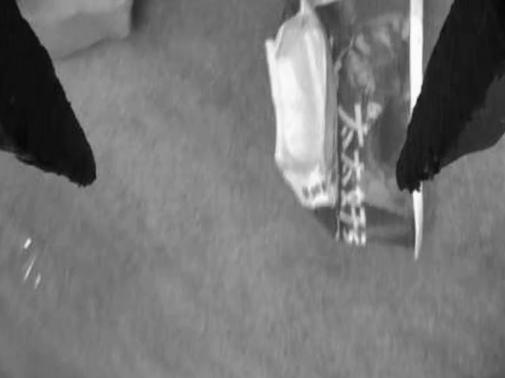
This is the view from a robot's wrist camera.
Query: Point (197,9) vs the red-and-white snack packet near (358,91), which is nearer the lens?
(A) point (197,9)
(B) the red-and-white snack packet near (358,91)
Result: B
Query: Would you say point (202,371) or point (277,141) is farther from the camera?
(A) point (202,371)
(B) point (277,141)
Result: A
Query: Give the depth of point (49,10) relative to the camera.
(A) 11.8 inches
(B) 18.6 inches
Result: A
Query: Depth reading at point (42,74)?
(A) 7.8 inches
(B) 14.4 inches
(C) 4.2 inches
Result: C
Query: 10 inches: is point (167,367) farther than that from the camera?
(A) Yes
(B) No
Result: A
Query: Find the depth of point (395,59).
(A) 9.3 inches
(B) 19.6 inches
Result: A
